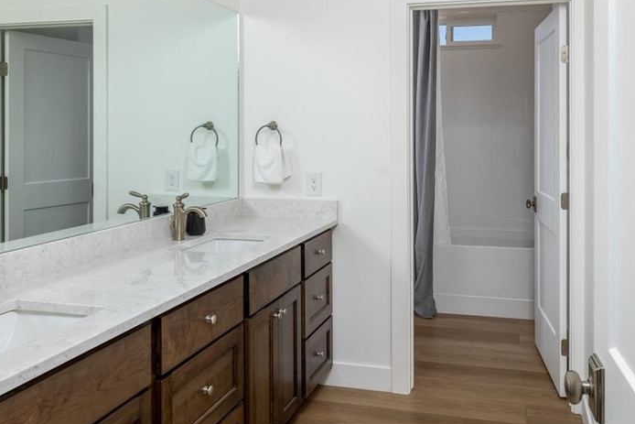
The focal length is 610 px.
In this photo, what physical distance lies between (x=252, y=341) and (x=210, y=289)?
389 millimetres

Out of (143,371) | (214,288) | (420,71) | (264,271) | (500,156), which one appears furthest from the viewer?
(500,156)

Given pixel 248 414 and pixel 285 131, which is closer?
pixel 248 414

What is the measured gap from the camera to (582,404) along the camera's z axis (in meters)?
2.66

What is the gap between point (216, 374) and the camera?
1.95 m

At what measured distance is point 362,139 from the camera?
3068 millimetres

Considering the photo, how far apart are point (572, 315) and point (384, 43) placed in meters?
1.59

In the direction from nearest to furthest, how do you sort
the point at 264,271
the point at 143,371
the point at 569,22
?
the point at 143,371 → the point at 264,271 → the point at 569,22

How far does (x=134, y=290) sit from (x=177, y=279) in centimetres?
16

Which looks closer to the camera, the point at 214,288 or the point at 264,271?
the point at 214,288

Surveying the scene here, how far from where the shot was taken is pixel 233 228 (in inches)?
116

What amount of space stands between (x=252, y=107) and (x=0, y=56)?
155cm

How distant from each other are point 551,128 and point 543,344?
1212mm

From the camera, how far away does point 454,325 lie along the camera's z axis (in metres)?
4.12

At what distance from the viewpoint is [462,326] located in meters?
4.09

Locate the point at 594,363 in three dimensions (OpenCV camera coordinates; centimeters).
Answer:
(41, 22, 88)

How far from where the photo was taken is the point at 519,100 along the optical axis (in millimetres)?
4929

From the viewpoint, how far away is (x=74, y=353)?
4.18 ft

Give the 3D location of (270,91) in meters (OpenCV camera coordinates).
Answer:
(-0.24, -0.63, 3.22)

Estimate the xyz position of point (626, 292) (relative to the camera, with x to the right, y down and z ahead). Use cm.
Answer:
(40, 10, 77)

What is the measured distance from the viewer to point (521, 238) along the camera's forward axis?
504 cm

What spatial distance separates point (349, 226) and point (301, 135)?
531 mm
